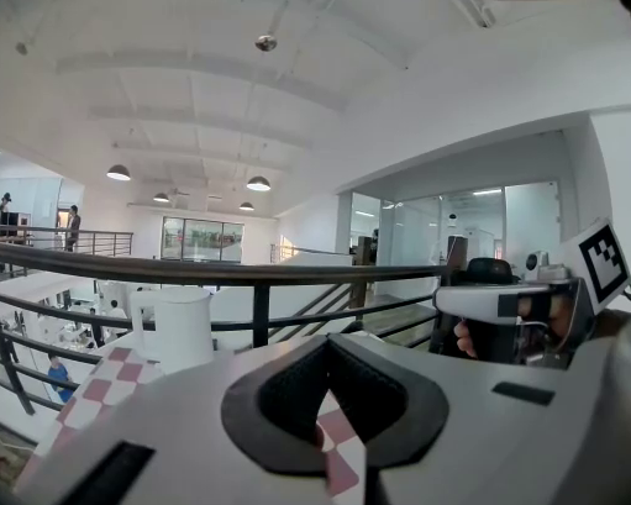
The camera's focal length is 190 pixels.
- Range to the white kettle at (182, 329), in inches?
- Maybe 14.3 in.
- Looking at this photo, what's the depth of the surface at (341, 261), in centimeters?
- Roughly 263.9 cm from the viewpoint.
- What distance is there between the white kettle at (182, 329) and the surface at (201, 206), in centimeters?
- It's about 618.4 cm.
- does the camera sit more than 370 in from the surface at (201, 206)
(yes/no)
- No.
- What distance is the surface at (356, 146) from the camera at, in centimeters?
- It's roughly 264.6 cm from the lens.
